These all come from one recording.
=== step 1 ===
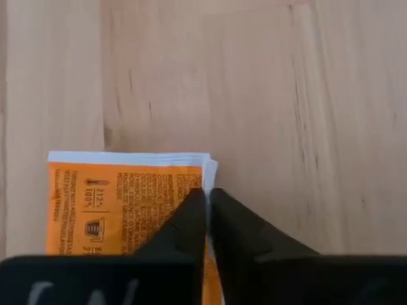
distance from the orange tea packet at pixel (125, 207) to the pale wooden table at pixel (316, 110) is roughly 8.4 cm
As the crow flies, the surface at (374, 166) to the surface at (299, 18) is 6.6 cm.
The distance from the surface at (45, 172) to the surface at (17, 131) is 2.3 cm.
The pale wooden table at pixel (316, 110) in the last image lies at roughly 11.2 cm from the camera.
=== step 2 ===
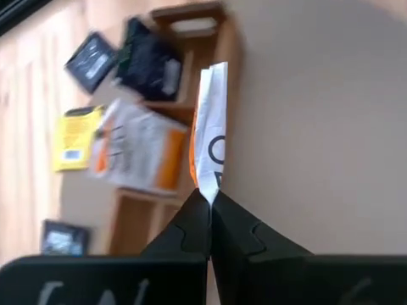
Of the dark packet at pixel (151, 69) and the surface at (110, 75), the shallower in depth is the dark packet at pixel (151, 69).
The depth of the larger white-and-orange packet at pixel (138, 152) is 21.5 cm.
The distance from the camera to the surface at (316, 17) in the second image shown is 25.3 cm.
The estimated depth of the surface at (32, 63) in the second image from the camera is 38.4 cm.
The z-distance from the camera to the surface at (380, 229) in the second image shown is 20.0 cm.
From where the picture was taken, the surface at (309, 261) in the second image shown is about 3.8 cm away.
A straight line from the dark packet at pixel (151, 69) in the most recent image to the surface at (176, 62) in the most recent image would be 3.8 cm long.
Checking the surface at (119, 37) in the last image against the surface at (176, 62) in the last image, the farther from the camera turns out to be the surface at (119, 37) in the last image.
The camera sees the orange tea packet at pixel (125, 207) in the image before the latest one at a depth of 10.4 cm.
